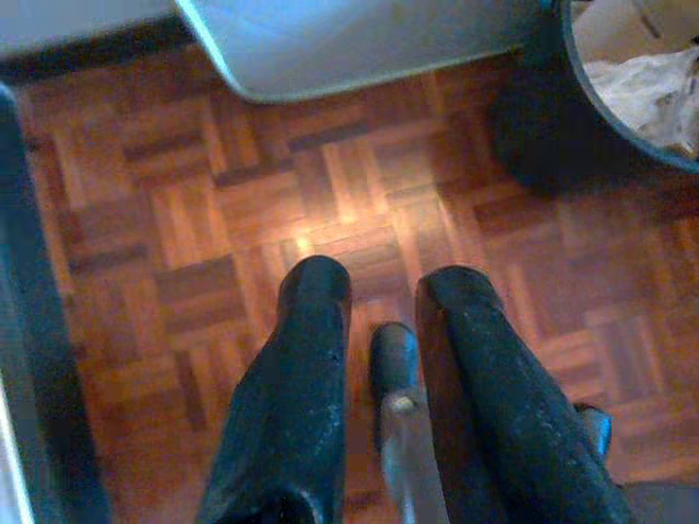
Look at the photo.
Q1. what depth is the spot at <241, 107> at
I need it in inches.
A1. 25.8 inches

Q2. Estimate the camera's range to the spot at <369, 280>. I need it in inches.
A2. 25.6 inches

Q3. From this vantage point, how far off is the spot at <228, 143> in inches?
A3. 25.9 inches

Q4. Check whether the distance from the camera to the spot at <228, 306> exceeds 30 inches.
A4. no

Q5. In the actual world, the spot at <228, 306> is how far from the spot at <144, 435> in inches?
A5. 9.1 inches

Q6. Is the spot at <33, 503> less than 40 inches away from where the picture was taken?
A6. yes

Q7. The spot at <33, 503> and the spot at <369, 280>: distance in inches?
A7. 20.8 inches

